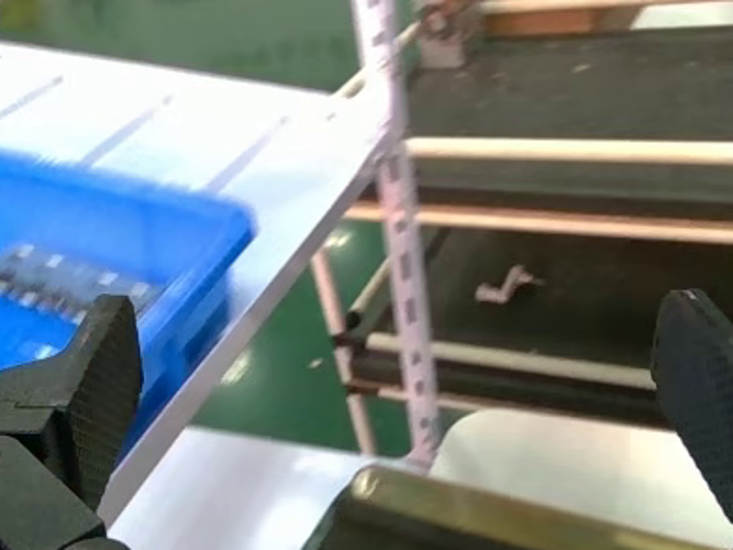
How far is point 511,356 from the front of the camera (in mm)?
1447

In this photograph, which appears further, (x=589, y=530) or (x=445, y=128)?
(x=445, y=128)

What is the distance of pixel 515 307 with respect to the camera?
155.9 centimetres

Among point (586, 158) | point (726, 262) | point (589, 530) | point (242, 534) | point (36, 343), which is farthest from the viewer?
point (726, 262)

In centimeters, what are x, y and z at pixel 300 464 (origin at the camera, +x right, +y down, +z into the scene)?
(-7.5, 21.1, 90.5)

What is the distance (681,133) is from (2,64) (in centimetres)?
95.4

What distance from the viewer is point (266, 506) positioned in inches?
33.67

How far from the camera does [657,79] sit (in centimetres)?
145.4

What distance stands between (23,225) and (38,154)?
0.581 ft

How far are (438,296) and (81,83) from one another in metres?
0.965

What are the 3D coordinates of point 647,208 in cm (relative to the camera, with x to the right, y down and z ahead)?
(38.7, -9.2, 113.0)

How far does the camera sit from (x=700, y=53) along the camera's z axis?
1531 millimetres

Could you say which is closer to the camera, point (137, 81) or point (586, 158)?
point (137, 81)

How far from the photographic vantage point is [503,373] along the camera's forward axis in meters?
1.452

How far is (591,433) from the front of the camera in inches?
30.23

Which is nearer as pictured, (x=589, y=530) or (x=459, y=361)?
(x=589, y=530)

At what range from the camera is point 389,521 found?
0.662 m

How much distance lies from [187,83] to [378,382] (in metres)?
0.930

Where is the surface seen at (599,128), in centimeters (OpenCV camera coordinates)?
(37.3, -23.6, 131.5)

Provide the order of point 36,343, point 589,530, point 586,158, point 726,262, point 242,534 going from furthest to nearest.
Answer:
point 726,262 > point 586,158 > point 242,534 > point 589,530 > point 36,343

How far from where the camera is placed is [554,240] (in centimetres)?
173.3

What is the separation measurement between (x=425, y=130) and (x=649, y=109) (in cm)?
37.2

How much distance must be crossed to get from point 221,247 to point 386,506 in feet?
1.147
